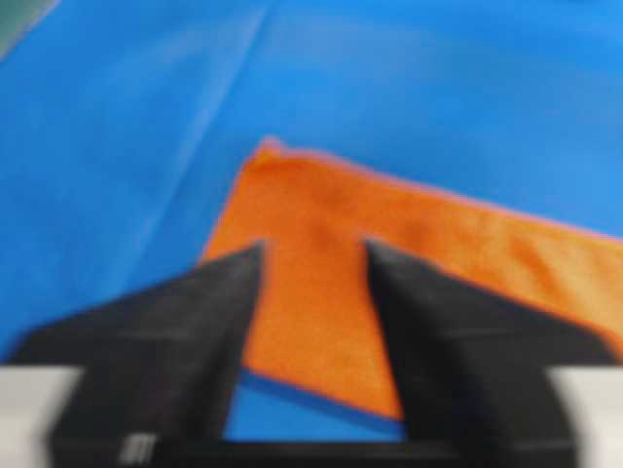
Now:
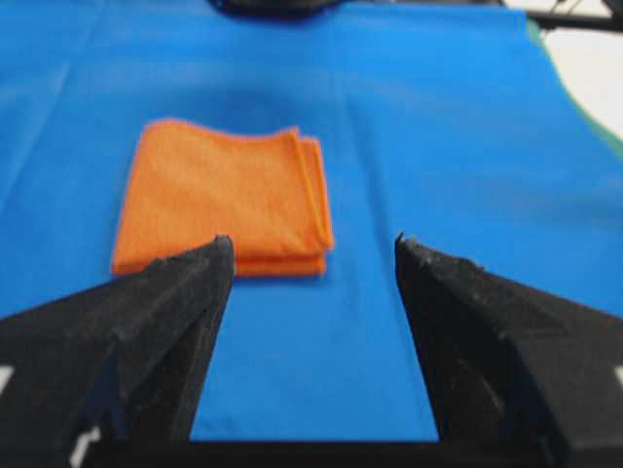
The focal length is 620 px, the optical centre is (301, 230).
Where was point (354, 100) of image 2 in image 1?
out of view
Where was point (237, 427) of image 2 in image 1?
out of view
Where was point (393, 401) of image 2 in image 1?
out of view
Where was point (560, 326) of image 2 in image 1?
on the gripper
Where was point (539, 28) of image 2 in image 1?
out of view
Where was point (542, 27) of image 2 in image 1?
out of view
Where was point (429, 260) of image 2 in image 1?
on the gripper
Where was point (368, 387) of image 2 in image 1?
out of view
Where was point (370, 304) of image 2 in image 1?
out of view
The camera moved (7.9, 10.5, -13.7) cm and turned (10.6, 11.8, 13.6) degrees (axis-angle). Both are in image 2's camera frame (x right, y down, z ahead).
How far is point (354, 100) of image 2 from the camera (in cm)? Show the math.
In image 1: out of view, so can't triangulate
Depth ≈ 60.7 cm
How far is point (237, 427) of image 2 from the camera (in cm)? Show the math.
In image 1: out of view, so can't triangulate
Depth ≈ 34.0 cm
